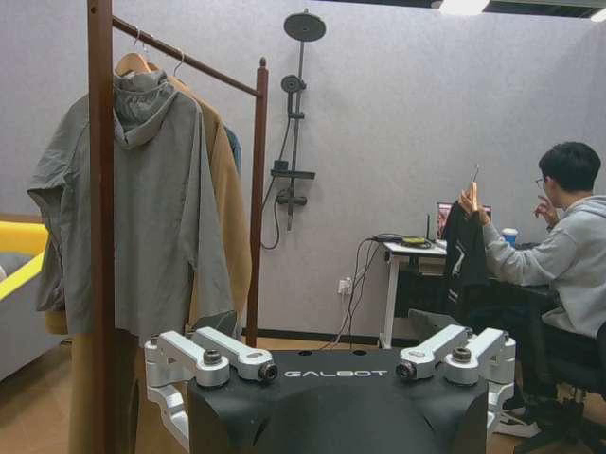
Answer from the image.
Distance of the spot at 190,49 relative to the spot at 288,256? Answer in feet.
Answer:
4.7 ft
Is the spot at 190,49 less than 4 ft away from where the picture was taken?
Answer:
no
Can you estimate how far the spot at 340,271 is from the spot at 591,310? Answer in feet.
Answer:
4.6 ft
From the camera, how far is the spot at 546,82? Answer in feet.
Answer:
7.5 ft
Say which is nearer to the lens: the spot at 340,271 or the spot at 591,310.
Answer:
the spot at 591,310
